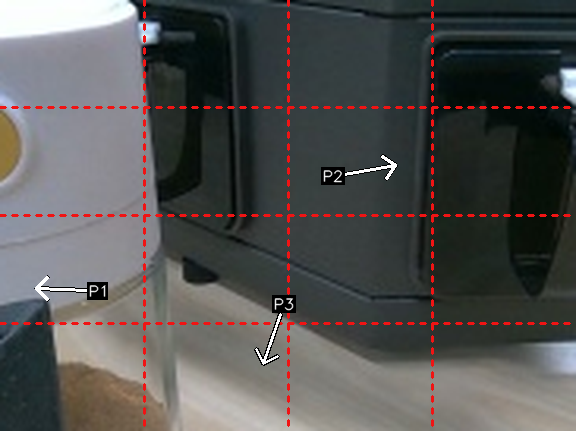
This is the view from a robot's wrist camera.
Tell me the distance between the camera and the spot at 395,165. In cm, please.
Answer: 11.8 cm
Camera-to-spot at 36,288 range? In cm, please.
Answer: 7.1 cm
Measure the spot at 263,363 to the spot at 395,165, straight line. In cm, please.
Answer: 5.3 cm
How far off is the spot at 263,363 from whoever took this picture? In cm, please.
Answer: 14.3 cm
